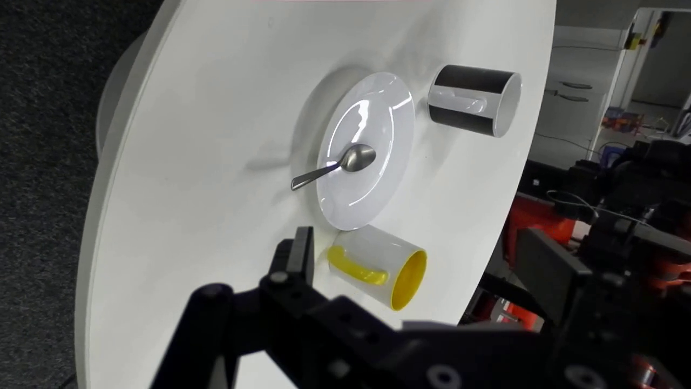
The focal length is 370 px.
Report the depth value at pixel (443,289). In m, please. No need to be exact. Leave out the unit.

0.90

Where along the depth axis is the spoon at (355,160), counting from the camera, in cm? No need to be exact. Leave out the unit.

42

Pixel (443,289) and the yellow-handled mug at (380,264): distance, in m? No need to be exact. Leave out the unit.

0.54

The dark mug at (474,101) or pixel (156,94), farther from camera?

dark mug at (474,101)

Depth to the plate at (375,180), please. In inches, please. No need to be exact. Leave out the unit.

19

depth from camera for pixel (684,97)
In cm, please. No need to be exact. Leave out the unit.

236

